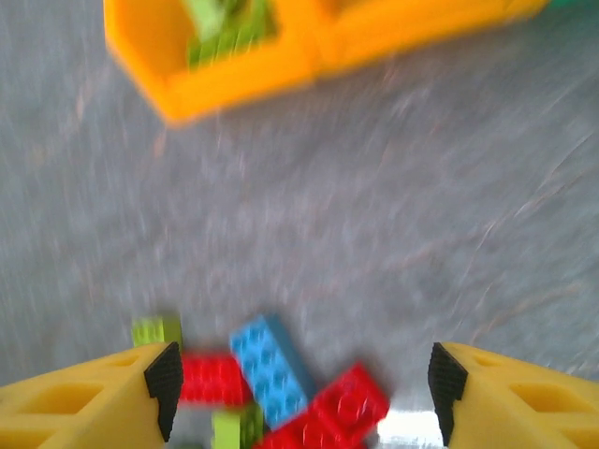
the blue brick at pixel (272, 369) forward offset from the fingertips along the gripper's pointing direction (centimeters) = 10.2
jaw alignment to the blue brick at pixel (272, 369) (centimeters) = 2.0 to the left, 11.8 down
